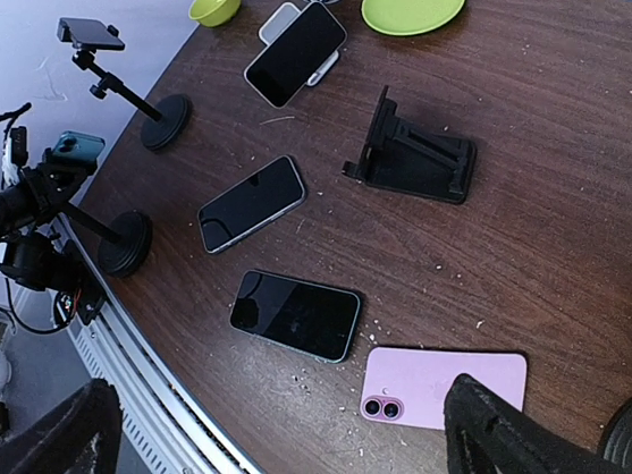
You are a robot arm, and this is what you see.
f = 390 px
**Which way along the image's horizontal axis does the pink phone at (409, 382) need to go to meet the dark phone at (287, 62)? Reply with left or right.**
left

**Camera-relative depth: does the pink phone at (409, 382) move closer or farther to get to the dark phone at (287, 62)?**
farther

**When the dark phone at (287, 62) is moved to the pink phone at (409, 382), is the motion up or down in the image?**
down

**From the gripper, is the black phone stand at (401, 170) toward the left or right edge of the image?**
right

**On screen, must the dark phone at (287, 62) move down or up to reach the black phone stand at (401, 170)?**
down

